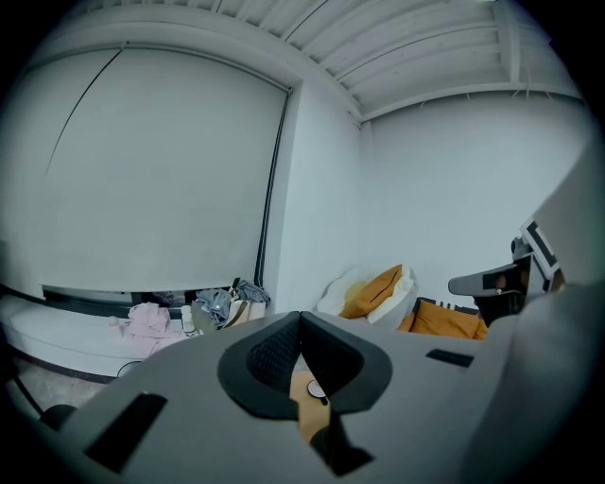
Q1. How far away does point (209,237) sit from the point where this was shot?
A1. 83.8 centimetres

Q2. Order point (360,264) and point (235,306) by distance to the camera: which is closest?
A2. Point (235,306)

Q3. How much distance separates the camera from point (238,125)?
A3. 83.1 centimetres

